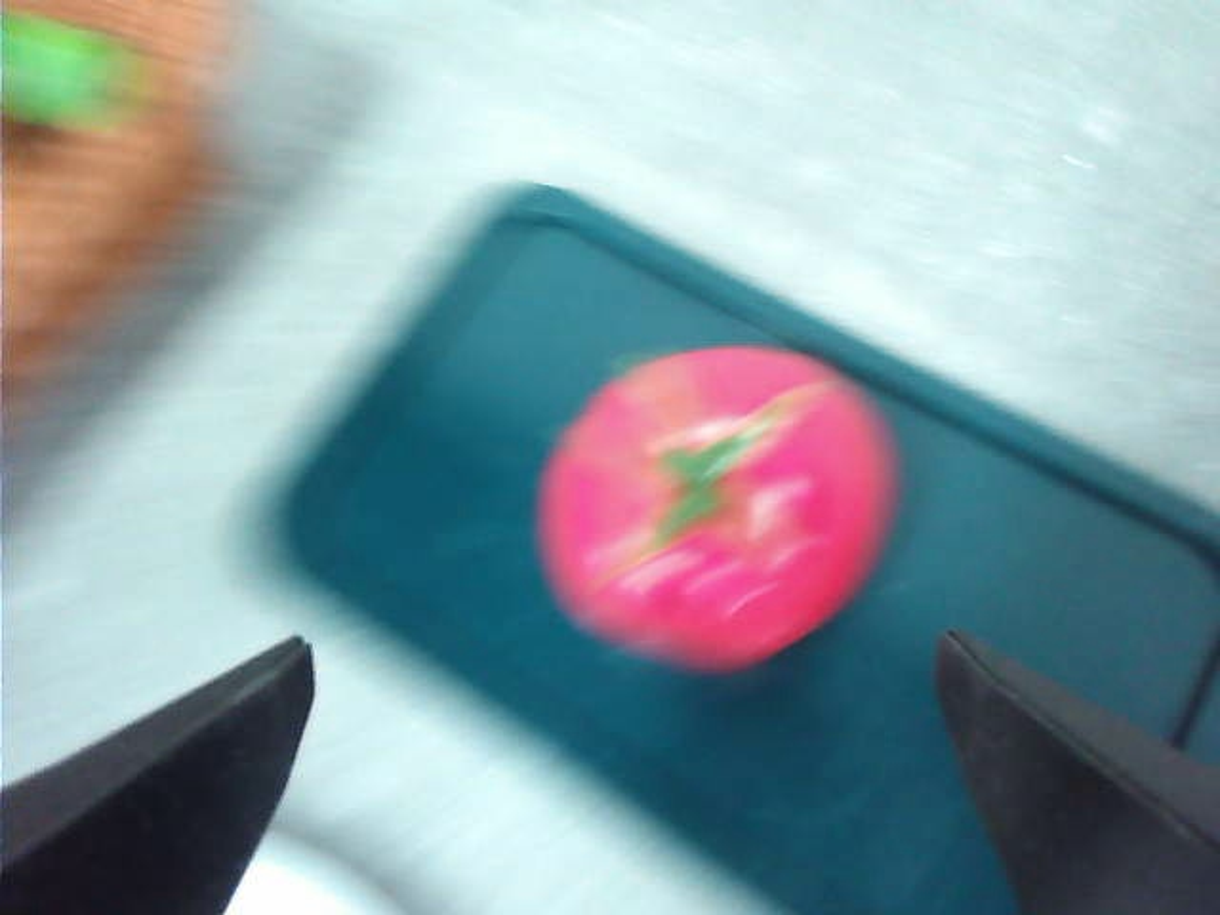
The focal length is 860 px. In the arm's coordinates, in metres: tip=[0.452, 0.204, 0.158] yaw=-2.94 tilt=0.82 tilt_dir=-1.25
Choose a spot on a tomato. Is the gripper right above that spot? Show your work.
Tomato: at (717, 496)
Going straight down, the gripper lands at: (678, 753)
Error right in the image ~ 0.014 m
Error up in the image ~ 0.046 m
Image right, in the arm's axes = (cos(yaw), sin(yaw)) = (cos(-2.94), sin(-2.94)) = (-0.980, -0.200)
Image up, in the arm's axes = (-sin(yaw), cos(yaw)) = (0.200, -0.980)
Move = error right * image right + error up * image up = 0.014 * (-0.980, -0.200) + 0.046 * (0.200, -0.980) = (-0.005, -0.048) m
Target = tip + move = (0.452, 0.204) + (-0.005, -0.048) = (0.447, 0.156) m
Length of the move = sqrt((-0.005)**2 + (-0.048)**2) = 0.048 m
Lined up (within 0.02 m)? 0.048 >= 0.02, so no
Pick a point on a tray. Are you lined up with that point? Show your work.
Tray: at (803, 767)
Going straight down, the gripper lands at: (678, 753)
Error right in the image ~ 0.033 m
Error up in the image ~ -0.004 m
Image right, in the arm's axes = (cos(yaw), sin(yaw)) = (cos(-2.94), sin(-2.94)) = (-0.980, -0.200)
Image up, in the arm's axes = (-sin(yaw), cos(yaw)) = (0.200, -0.980)
Move = error right * image right + error up * image up = 0.033 * (-0.980, -0.200) + (-0.004) * (0.200, -0.980) = (-0.033, -0.003) m
Target = tip + move = (0.452, 0.204) + (-0.033, -0.003) = (0.419, 0.201) m
Length of the move = sqrt((-0.033)**2 + (-0.003)**2) = 0.033 m
Lined up (within 0.02 m)? 0.033 >= 0.02, so no
